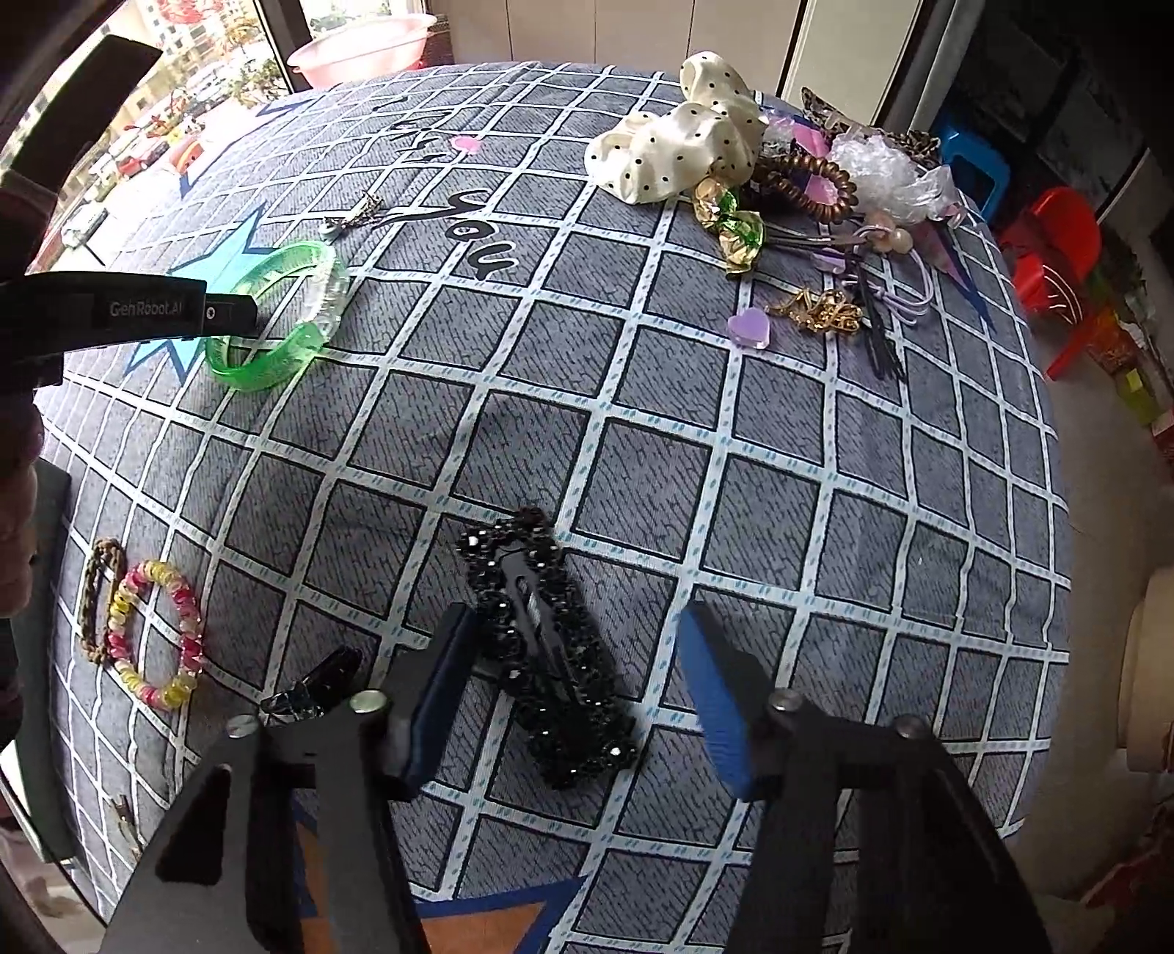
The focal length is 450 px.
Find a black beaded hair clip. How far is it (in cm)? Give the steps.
Location: (540, 627)
Edge pixels: (501, 670), (595, 628)
Apparent size = √((595 − 501)² + (670 − 628)²) = 103 px
True size ≈ 2.9 cm
Depth = focal length × true size / apparent size = 450 × 2.9 / 103 = 12.7 cm
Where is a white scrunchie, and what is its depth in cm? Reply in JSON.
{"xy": [654, 157], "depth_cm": 15.0}
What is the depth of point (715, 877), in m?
0.101
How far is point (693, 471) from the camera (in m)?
0.138
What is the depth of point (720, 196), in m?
0.152
